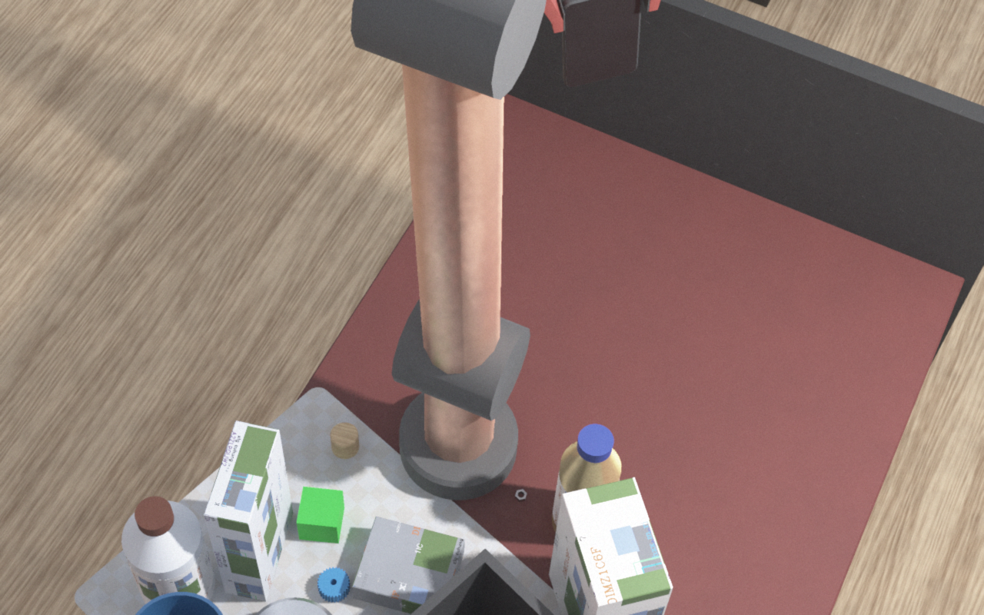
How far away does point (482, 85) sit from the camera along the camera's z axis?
3.038 feet

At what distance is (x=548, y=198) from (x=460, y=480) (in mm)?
356

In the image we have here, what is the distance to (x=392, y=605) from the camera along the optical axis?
140.3 cm

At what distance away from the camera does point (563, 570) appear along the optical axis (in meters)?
1.358

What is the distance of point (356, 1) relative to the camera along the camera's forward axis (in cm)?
92.0

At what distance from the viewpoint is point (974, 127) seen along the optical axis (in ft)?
4.768

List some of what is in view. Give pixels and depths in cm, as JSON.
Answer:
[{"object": "cylinder", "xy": [344, 440], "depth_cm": 146.9}, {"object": "box", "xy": [250, 510], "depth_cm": 127.8}]

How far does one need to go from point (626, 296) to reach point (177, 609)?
552 millimetres

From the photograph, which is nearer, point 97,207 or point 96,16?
point 97,207

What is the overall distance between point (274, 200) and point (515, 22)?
5.886ft

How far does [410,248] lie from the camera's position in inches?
63.75

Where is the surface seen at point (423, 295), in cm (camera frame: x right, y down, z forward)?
(-5.3, -0.9, 122.7)

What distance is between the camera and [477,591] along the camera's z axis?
1.351 m

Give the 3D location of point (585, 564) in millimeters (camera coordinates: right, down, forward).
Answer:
(74, 203, 1259)

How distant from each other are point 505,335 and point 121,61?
1.708m

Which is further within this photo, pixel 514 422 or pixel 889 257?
pixel 889 257

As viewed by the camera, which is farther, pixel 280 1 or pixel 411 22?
pixel 280 1

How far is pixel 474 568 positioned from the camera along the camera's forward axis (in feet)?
4.285
